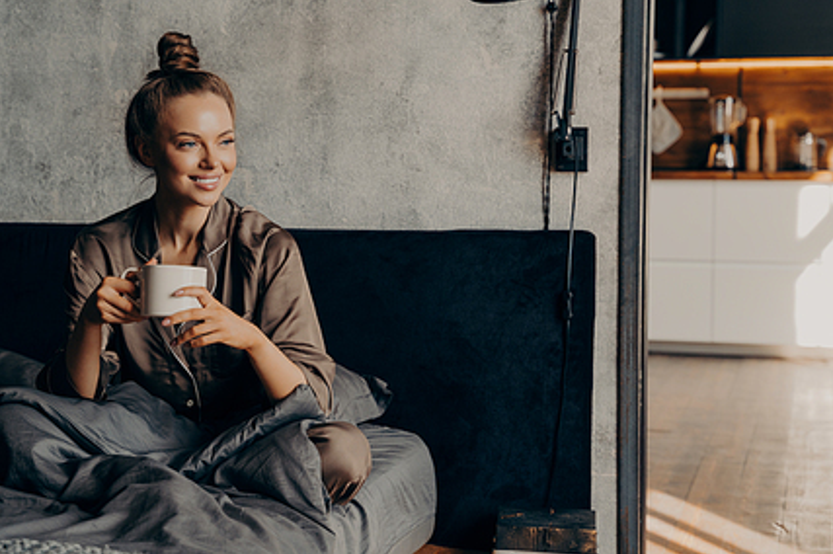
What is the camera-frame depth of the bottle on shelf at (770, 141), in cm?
522.3
